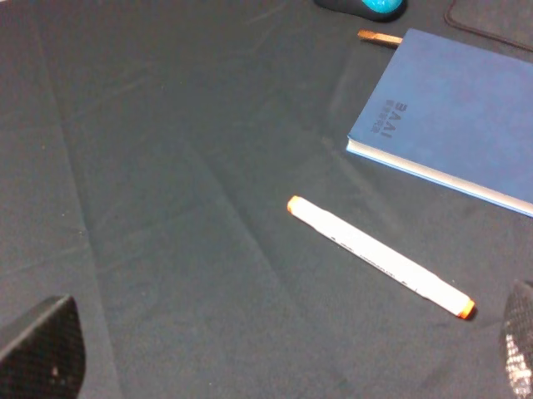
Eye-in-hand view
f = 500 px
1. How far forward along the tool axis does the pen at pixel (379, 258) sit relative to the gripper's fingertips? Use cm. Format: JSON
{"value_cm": 23.0}
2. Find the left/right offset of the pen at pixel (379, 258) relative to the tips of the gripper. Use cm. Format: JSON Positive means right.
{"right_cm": 7.9}
